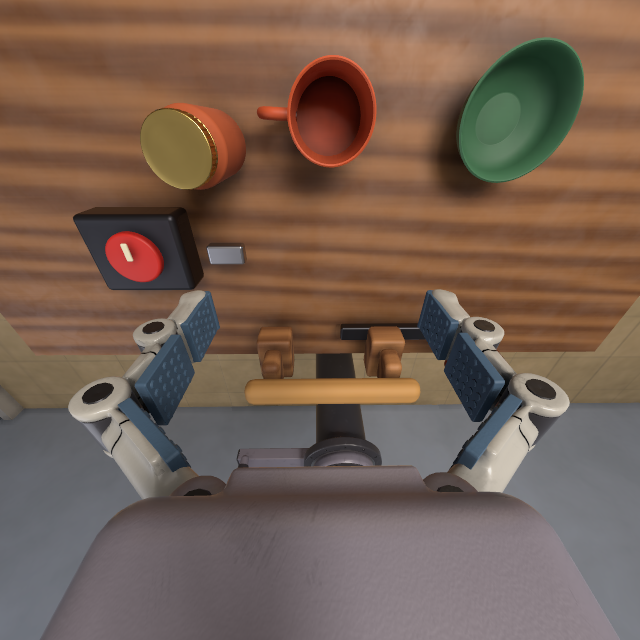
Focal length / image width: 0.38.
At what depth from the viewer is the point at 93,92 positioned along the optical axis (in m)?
0.324

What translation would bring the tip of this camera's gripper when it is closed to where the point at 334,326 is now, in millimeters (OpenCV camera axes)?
(29, 19, 395)

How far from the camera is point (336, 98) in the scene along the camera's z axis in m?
0.326

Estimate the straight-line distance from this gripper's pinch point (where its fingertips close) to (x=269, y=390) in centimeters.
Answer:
30.5

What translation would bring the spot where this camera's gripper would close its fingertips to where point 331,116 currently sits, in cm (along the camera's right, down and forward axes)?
(1.5, -24.8, 19.6)

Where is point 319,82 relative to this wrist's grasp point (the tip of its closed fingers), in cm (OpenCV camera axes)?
(0.0, -27.4, 17.7)

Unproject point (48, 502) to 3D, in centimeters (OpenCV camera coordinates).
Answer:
(-141.7, 95.2, 140.1)

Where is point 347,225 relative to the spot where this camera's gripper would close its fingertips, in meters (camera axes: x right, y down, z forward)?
(0.043, -0.142, 0.280)

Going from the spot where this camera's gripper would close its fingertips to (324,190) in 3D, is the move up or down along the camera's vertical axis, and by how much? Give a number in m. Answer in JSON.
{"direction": "up", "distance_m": 0.182}

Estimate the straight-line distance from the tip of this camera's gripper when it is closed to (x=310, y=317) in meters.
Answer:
0.382

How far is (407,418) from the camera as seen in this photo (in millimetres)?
1812

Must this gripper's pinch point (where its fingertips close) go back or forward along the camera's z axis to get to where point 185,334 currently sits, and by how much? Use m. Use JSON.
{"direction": "back", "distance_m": 0.027}

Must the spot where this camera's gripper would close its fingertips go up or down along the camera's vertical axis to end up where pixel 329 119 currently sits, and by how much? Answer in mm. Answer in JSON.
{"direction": "up", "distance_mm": 246}

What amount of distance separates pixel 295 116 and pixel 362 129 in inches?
3.21

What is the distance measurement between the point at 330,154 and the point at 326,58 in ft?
0.376

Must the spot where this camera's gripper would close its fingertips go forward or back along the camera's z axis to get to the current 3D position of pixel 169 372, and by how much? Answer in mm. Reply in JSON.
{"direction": "back", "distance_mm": 44}

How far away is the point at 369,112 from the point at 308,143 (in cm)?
9.4

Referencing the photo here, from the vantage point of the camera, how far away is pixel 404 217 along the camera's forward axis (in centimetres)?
41.4

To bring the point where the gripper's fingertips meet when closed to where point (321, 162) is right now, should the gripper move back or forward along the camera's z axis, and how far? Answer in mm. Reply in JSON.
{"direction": "forward", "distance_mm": 158}

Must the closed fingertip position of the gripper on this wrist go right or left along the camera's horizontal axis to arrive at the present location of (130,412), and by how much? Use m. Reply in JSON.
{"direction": "left", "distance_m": 0.053}
